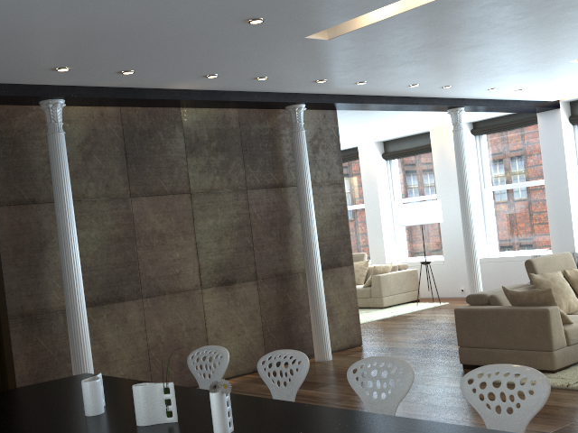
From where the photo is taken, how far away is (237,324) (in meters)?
8.58

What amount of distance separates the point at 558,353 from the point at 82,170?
4.62 m

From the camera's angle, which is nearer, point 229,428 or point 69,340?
point 229,428

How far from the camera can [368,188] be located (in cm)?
1549

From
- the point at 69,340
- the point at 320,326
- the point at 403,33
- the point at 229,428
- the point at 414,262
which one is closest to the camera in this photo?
the point at 229,428

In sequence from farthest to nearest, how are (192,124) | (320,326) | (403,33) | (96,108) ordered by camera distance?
(320,326), (192,124), (96,108), (403,33)

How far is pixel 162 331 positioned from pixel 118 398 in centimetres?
384

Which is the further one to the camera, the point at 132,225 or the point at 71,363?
the point at 132,225

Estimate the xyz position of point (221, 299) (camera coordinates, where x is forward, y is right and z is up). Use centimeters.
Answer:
(846, -72, -88)

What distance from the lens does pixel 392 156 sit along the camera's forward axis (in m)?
15.3

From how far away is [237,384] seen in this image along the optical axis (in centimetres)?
810

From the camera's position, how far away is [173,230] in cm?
814

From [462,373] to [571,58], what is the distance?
3.67 meters

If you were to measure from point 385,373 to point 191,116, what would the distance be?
3.30 meters

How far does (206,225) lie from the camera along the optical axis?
8415mm

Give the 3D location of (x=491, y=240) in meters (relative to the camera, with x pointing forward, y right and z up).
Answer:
(13.90, 3.47, -0.42)

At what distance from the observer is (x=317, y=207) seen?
9510 mm

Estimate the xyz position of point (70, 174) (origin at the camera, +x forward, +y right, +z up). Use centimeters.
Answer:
(744, -204, 39)

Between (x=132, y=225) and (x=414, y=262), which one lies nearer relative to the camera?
(x=132, y=225)

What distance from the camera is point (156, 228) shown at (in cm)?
801

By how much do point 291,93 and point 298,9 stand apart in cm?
328

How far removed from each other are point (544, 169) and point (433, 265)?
9.05 ft

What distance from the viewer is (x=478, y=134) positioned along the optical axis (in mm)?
13884
